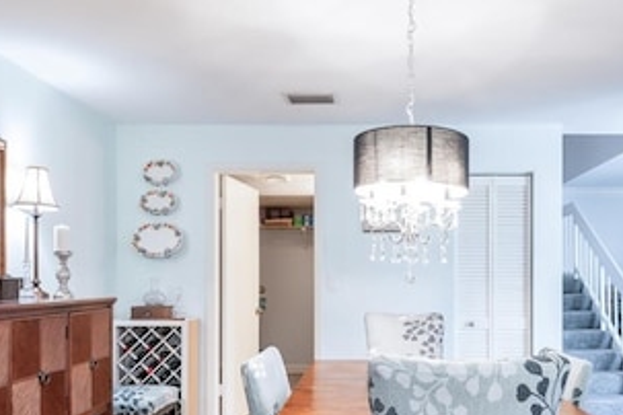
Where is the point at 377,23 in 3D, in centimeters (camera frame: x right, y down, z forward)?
(32, -83, 286)

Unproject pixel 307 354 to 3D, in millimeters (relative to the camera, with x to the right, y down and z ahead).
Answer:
(-14, 1869, 7663)

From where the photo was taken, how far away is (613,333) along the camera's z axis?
5.11m

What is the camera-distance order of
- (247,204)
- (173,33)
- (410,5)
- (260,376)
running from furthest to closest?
(247,204) → (173,33) → (410,5) → (260,376)

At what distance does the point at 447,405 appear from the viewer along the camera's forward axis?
1.33m

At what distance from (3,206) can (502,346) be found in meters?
3.38

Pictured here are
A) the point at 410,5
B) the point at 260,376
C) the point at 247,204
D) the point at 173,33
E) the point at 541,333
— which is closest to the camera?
the point at 260,376

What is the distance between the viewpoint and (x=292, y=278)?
781 cm

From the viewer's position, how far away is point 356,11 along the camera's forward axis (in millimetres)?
2754

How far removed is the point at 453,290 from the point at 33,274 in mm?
2757

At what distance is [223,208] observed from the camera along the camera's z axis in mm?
5000

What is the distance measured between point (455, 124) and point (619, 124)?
4.28 feet

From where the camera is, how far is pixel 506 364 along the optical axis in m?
1.32

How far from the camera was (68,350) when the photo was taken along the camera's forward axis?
3.30m

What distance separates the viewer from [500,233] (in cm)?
455

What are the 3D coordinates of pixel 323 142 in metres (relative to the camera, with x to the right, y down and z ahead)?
(0.13, -0.48, 4.80)

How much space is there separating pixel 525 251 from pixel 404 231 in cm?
218

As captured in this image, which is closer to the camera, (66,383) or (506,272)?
(66,383)

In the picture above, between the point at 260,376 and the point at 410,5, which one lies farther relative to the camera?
the point at 410,5

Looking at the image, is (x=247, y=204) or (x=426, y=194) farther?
(x=247, y=204)

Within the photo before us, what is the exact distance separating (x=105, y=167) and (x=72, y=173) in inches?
18.8

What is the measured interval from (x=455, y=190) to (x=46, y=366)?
212 cm

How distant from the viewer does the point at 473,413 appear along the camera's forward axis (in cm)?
132
